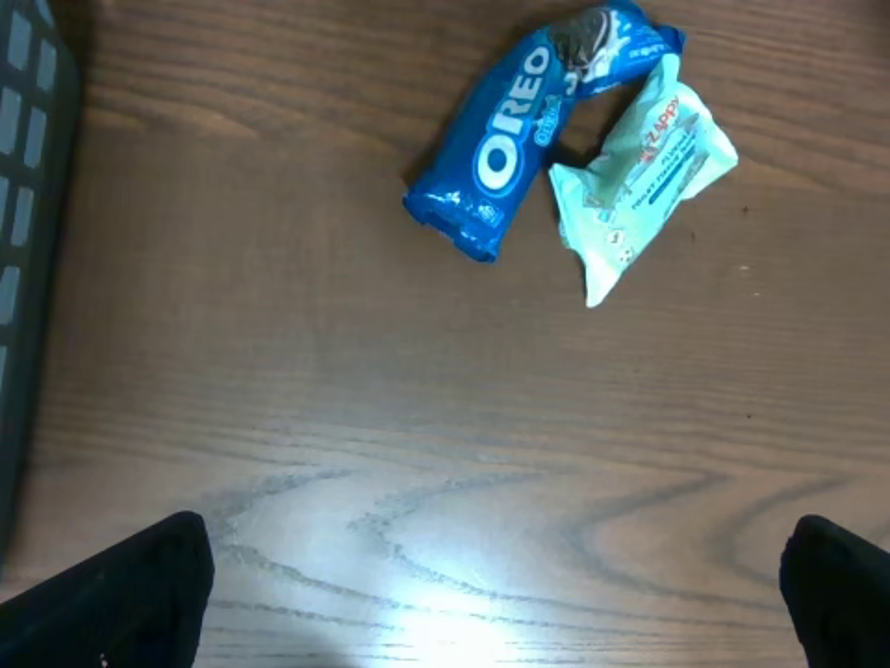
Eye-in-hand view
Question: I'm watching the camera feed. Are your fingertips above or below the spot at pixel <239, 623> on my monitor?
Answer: In the image, the fingertips are above the spot at pixel <239, 623>.

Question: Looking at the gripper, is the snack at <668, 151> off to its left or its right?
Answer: Right.

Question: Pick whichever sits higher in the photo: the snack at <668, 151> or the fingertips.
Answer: In the photo, the snack at <668, 151> appears higher than the fingertips.

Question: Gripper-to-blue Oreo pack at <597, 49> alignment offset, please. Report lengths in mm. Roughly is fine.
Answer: You'd go 55 mm to the right and 68 mm up.

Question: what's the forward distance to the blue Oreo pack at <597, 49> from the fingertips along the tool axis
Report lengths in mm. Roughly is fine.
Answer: Around 281 mm to go.

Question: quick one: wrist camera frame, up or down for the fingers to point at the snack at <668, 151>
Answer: Move up in the image.

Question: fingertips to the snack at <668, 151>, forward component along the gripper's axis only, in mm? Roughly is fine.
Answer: Around 260 mm forward.

